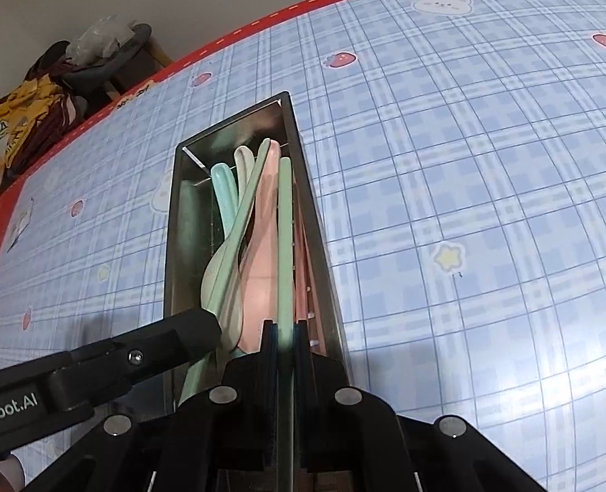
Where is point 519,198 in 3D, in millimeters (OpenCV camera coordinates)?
(126, -27, 167)

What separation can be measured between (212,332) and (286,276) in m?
0.039

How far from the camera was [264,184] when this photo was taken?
229 millimetres

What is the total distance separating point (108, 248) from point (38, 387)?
270 millimetres

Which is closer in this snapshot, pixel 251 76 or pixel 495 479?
pixel 495 479

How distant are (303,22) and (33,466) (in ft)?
1.942

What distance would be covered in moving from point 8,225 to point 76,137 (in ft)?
0.789

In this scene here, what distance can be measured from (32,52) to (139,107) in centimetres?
105.7

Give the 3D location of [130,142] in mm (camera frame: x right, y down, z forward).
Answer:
(-213, -129, 371)

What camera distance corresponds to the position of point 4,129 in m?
0.692

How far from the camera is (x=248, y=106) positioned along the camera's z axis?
0.986ft

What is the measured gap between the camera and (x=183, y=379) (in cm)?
15.9

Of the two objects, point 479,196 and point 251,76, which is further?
point 251,76

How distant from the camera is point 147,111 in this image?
390 mm

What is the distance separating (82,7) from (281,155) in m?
1.220

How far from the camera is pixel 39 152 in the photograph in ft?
2.186

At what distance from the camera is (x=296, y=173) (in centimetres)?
18.3

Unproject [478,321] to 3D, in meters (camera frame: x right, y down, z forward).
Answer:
(0.088, 0.038, 0.152)

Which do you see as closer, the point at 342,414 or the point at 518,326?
the point at 342,414

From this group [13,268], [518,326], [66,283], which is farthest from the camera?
[13,268]

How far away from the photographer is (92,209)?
13.44 inches

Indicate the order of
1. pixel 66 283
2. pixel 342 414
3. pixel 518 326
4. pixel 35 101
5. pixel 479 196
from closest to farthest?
pixel 342 414 → pixel 518 326 → pixel 479 196 → pixel 66 283 → pixel 35 101

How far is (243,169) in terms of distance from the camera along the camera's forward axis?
242mm
